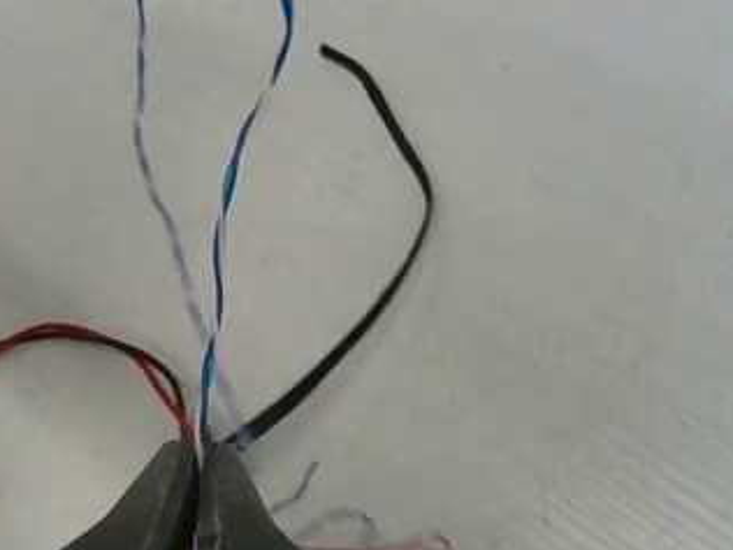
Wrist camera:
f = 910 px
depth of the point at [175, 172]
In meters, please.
0.399 m
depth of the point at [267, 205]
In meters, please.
0.380 m
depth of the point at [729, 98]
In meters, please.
0.346 m
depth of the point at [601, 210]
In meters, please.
0.343 m
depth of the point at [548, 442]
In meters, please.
0.317 m
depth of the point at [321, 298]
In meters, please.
0.358 m
